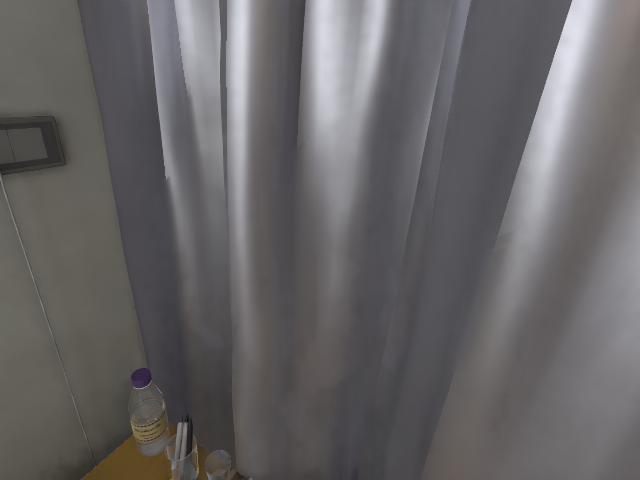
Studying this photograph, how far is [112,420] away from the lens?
2.486 feet

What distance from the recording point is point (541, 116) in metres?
0.267

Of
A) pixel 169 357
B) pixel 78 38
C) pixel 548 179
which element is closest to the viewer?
pixel 548 179

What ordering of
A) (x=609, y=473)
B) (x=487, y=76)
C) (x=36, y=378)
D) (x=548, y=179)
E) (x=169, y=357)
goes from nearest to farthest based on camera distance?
(x=548, y=179) → (x=487, y=76) → (x=609, y=473) → (x=36, y=378) → (x=169, y=357)

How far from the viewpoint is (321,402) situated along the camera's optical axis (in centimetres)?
66.9

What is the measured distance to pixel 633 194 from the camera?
28.1 centimetres

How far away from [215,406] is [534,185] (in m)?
1.013

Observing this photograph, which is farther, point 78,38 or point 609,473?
point 78,38

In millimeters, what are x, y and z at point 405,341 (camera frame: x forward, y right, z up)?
(605, 151, -179)

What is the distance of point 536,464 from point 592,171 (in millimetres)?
341

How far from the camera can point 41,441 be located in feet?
2.058

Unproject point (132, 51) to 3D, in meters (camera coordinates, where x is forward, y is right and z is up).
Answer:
(0.572, -0.313, 0.315)

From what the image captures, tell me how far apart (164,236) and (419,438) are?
62.3 cm

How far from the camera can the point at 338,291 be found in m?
0.564

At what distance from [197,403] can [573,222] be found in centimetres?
103.5

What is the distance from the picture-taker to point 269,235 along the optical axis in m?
0.463

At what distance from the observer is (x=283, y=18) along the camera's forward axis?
0.367m

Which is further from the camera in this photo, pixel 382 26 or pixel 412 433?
pixel 412 433

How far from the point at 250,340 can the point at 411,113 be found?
1.316 ft

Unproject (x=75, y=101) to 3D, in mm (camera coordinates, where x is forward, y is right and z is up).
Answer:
(522, -372, 211)

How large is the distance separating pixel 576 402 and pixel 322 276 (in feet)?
1.138

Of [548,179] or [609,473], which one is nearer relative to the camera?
[548,179]

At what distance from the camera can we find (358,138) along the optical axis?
45.2cm
